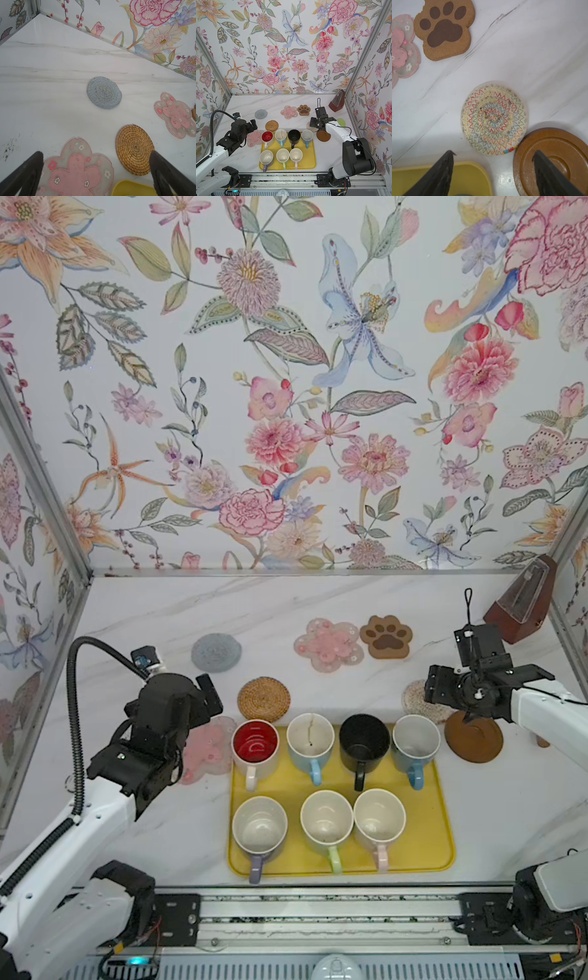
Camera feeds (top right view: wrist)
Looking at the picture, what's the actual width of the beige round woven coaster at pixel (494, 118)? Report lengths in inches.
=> 4.1 in
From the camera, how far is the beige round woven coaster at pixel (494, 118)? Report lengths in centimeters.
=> 17.0 cm
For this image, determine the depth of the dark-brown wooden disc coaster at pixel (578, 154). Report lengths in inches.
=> 5.7 in
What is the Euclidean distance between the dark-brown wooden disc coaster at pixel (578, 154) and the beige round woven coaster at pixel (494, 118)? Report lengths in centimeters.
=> 11.9 cm
